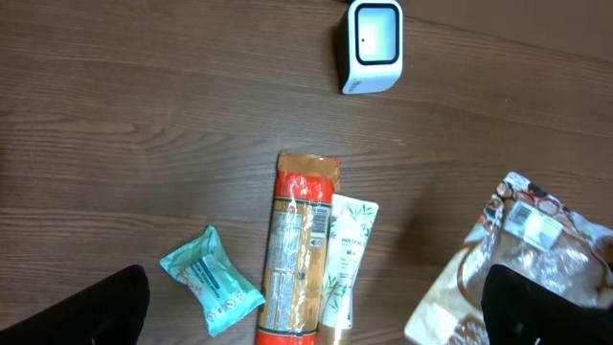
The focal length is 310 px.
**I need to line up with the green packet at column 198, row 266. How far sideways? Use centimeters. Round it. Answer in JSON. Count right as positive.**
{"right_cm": -14}

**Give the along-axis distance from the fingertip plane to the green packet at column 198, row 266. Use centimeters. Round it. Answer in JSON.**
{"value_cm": 24}

